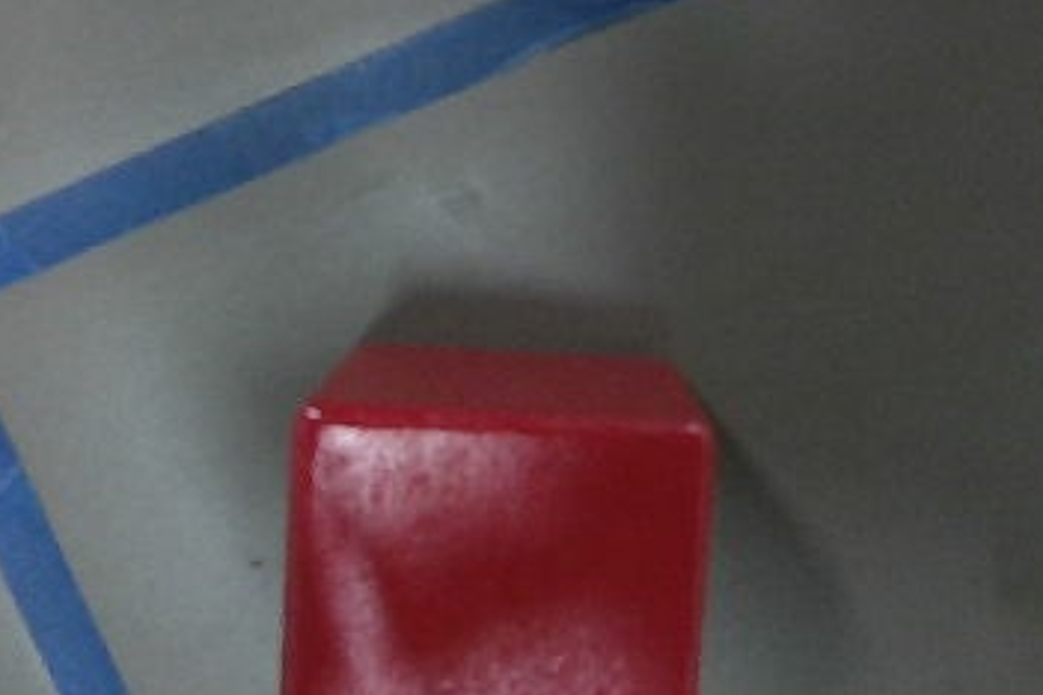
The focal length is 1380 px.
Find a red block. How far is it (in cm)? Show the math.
Position in the image: (494, 509)
Opposite edges: (290, 571), (702, 592)
Span in the image = sqrt((702 - 290)**2 + (592 - 571)**2) = 413 px
Actual span ~ 4.8 cm
Distance from the camera = focal length * actual span / span in the image = 1380 * 4.8 / 413 = 16.0 cm
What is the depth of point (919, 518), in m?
0.210
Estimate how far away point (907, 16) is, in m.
0.199
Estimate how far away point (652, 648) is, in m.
0.162
